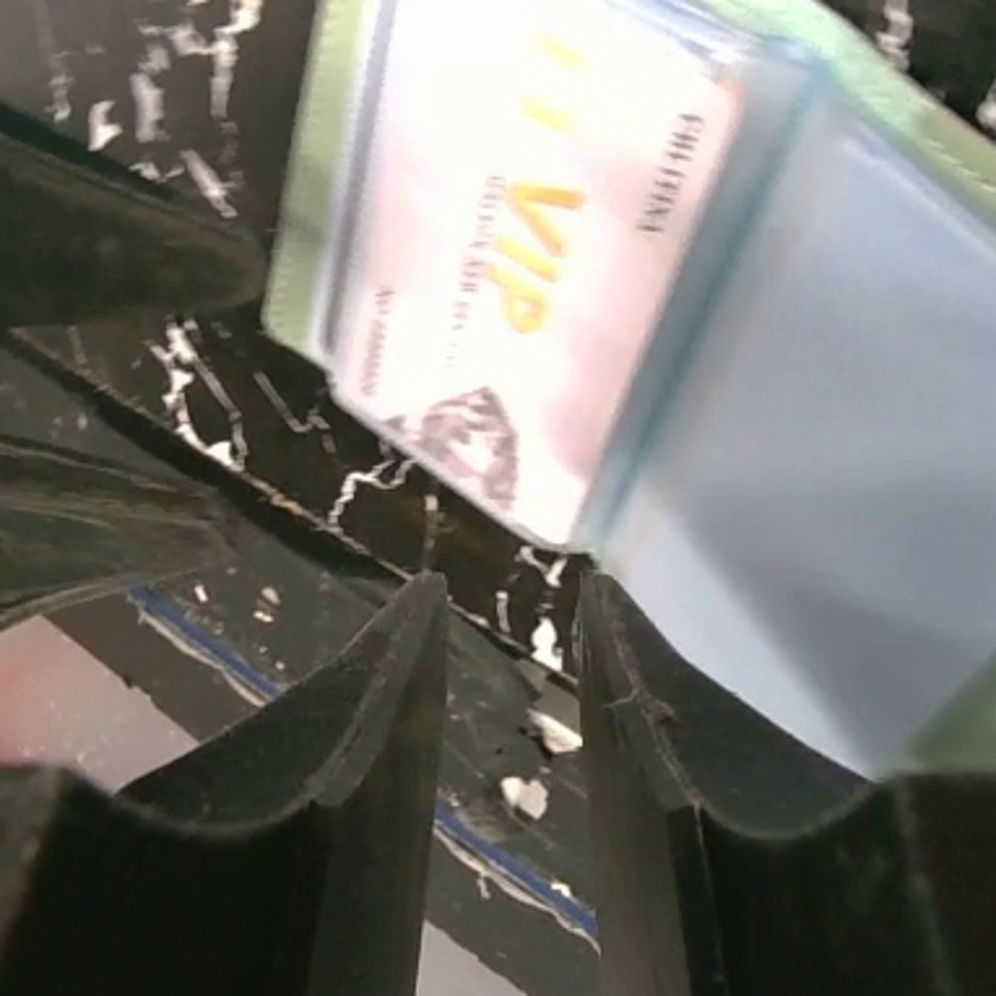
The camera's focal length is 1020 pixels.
Would moving the gripper 0.9 inches in its pointing direction leave it still before the white credit card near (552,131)?
yes

From the fingertips, how far forward (along the gripper axis) is the card holder near (638,253) (inches)?
1.5

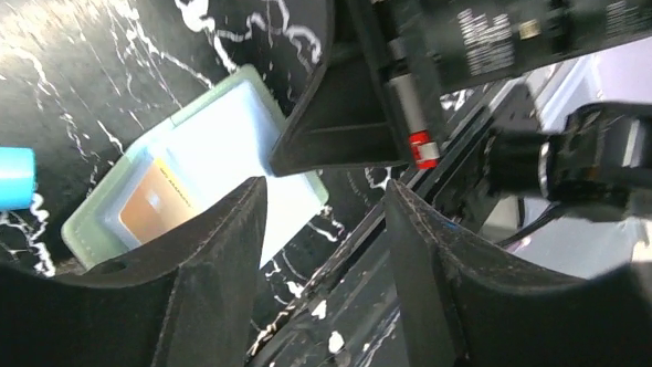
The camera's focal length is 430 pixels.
From the fingertips, how far forward (along the gripper axis) is the blue cylinder (inches)?
0.6

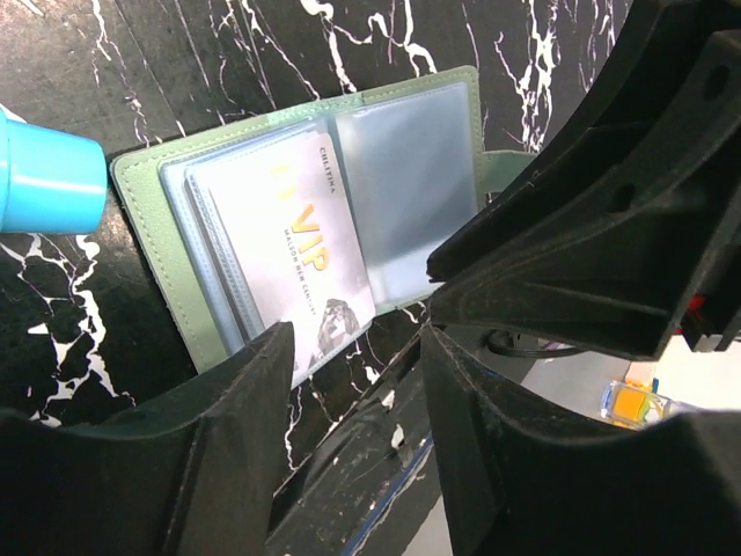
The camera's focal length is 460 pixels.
From the fingertips, how far forward (along the gripper axis) is the white credit card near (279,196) (inches)?
1.8

